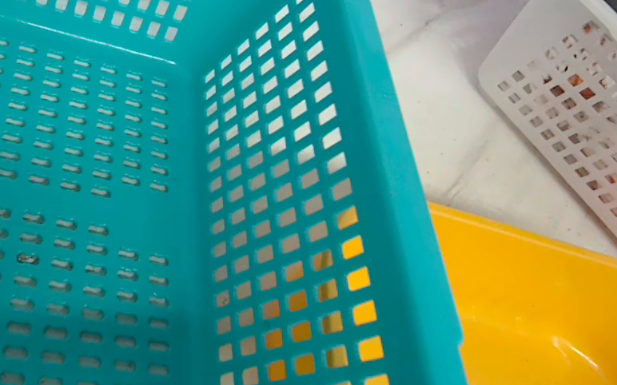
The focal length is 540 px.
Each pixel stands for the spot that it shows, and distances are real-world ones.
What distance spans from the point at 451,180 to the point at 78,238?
26.1cm

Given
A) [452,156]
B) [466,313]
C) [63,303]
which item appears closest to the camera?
[63,303]

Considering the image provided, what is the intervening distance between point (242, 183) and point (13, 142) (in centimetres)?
10.9

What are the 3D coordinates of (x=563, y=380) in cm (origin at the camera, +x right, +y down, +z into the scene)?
(13.0, 9.4, 37.1)

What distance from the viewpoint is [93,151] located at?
25.1 cm

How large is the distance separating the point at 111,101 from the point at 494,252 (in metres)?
0.203

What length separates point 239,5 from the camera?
28.0 cm

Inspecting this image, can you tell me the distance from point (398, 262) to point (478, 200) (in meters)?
0.237

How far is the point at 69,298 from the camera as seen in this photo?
0.216 metres

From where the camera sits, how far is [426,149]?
0.405m

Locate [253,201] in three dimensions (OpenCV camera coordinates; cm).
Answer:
(-2.5, 0.4, 24.3)

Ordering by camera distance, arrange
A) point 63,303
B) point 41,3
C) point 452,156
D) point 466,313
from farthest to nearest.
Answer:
point 452,156
point 466,313
point 41,3
point 63,303

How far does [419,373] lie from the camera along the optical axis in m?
0.175

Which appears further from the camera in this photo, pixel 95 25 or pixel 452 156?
pixel 452 156

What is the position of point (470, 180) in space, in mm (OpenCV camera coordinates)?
(100, -10, 418)

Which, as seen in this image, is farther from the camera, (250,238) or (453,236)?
(453,236)

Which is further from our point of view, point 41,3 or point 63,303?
point 41,3

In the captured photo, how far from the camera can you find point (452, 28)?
50.1 cm

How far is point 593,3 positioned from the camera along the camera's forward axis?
377 mm

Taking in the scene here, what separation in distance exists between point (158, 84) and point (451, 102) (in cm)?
23.9

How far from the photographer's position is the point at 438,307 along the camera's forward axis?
0.187m

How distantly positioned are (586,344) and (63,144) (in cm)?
31.5

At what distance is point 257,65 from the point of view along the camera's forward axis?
264mm
